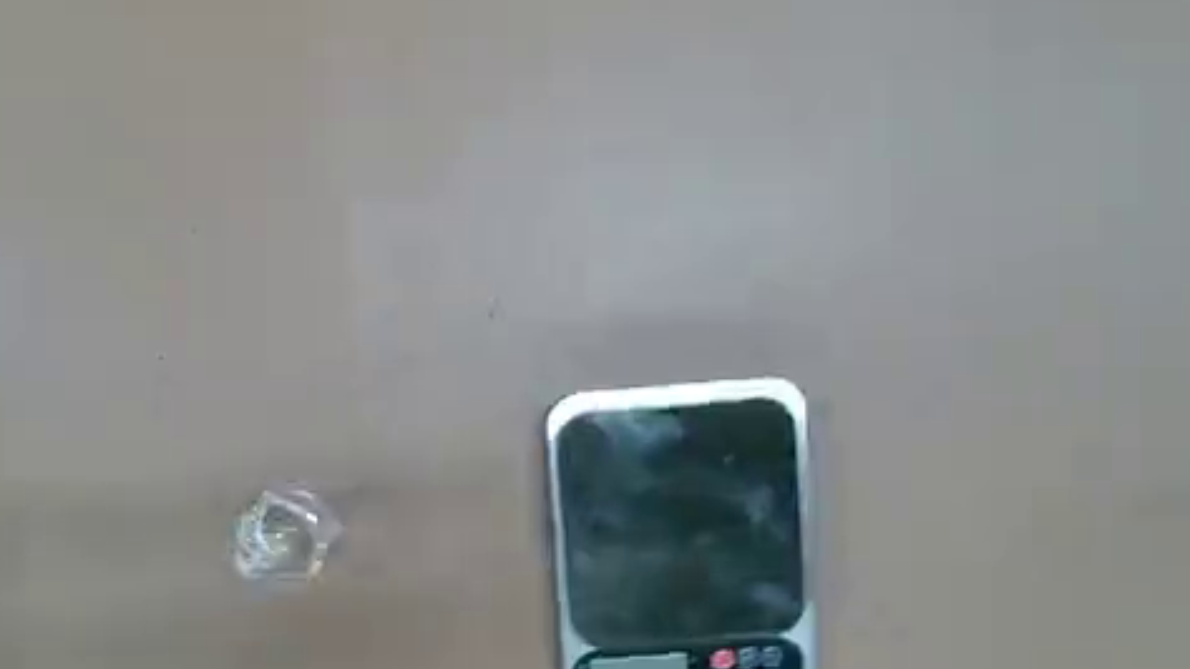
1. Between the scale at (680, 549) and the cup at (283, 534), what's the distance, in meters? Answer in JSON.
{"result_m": 0.237}
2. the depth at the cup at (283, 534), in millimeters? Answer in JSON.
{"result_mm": 591}
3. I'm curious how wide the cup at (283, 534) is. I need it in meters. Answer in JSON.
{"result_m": 0.064}
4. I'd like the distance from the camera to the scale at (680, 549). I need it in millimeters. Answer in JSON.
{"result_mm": 564}
